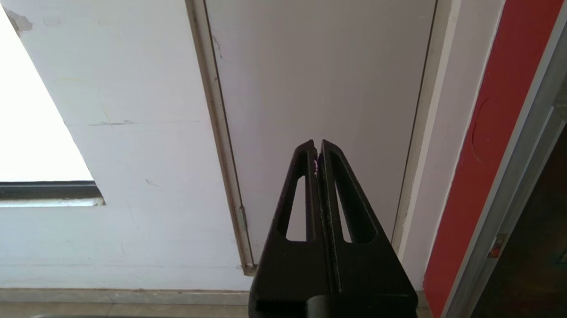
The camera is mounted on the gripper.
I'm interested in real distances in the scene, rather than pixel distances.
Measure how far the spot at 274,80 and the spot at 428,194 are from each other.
Roughly 55.9cm in a straight line.
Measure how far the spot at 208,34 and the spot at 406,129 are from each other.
Roughly 56.7cm in a straight line.
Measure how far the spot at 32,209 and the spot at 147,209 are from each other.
Roughly 43.3cm in a straight line.
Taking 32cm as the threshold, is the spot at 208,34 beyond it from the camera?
yes
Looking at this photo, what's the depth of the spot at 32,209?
Approximately 107.3cm.
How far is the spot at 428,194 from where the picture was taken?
Around 89.2cm.
